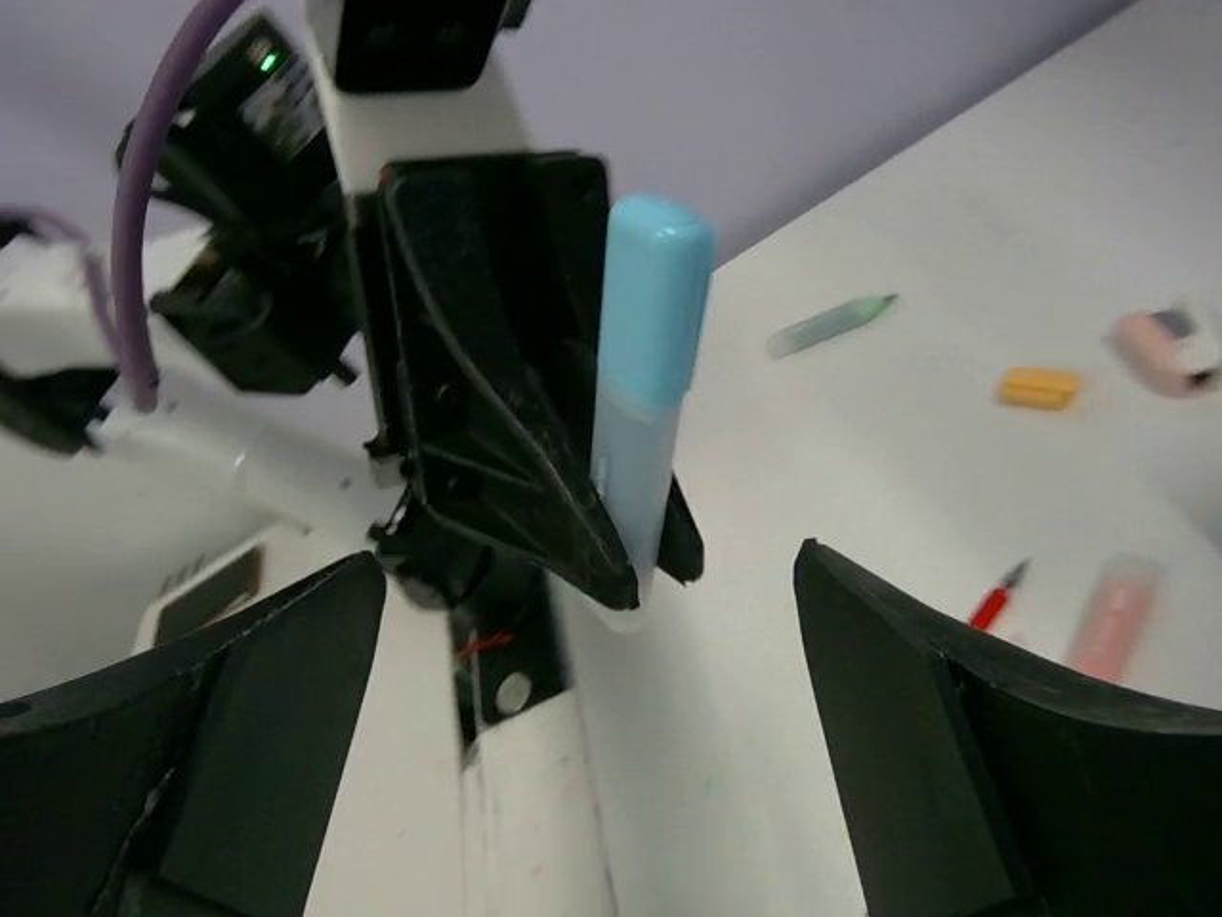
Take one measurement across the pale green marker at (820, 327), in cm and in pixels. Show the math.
Physical size ≈ 10.8 cm
Opposite edges: (768, 349), (897, 296)
Size in pixels = sqrt((897 - 768)^2 + (349 - 296)^2) = 139 px
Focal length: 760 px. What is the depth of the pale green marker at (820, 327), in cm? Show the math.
Distance = focal length * physical size / size in pixels = 760 * 10.8 / 139 = 59.1 cm
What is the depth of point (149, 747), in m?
0.075
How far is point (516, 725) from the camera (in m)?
0.547
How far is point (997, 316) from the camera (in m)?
0.532
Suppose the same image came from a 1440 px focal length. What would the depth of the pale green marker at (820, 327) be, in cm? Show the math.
Distance = focal length * physical size / size in pixels = 1440 * 10.8 / 139 = 111.9 cm
